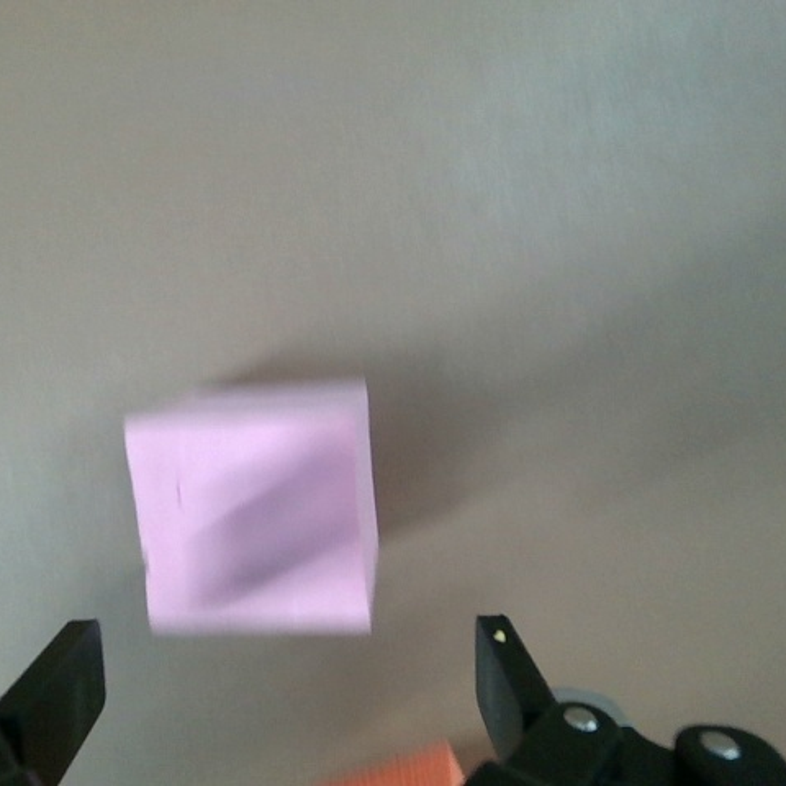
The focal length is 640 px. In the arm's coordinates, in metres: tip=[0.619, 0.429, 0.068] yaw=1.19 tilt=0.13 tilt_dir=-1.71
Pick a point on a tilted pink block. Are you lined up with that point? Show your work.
Tilted pink block: pixel (256, 510)
Where the gripper would land: (298, 606)
Gap right in the picture: about -0.011 m
Gap up in the picture: about 0.027 m
Picture right, in the arm's axes = (cos(yaw), sin(yaw)) = (cos(1.19), sin(1.19)) = (0.372, 0.928)
Picture up, in the arm's axes = (-sin(yaw), cos(yaw)) = (-0.928, 0.372)
Move = gap right * picture right + gap up * picture up = -0.011 * (0.372, 0.928) + 0.027 * (-0.928, 0.372) = (-0.029, 0.000) m
Target = tip + move = (0.619, 0.429) + (-0.029, 0.000) = (0.590, 0.429) m
Length of the move = sqrt((-0.029)^2 + 0.000^2) = 0.029 m
Lined up (within 0.02 m)? 0.029 >= 0.02, so no
